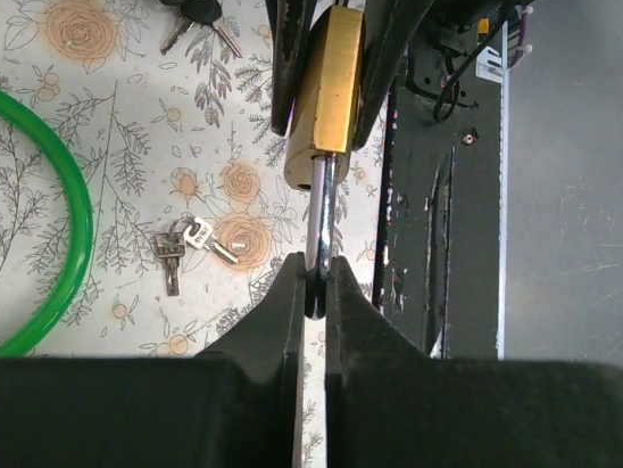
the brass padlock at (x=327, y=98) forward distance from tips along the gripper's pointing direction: 0.015 metres
